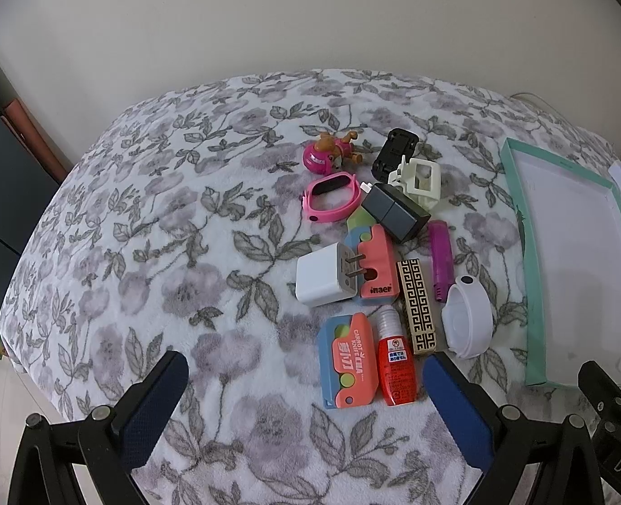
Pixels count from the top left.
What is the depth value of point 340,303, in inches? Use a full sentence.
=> The camera sees point 340,303 at a depth of 9.1 inches.
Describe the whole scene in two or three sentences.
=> A surface covered with a white and grey floral cloth stands against a pale wall, with a cluster of small objects in the middle, including chargers, a red bottle, orange and blue packages, and pink items. A white tray with a teal rim sits on the right. Black gripper fingers with blue inner pads come in from the bottom of the view.
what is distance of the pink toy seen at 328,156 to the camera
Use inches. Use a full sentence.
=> The pink toy seen at 328,156 appears at a camera distance of 10.9 inches.
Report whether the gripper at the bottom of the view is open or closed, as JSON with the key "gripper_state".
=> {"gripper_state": "open"}
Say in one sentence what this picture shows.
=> A robot gripper reaches over a floral-patterned cloth scattered with small items such as plug adapters, colourful little packages, a red bottle and a pink toy.
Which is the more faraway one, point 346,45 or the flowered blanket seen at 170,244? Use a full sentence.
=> Between point 346,45 and the flowered blanket seen at 170,244, the greater distance from the camera belongs to point 346,45.
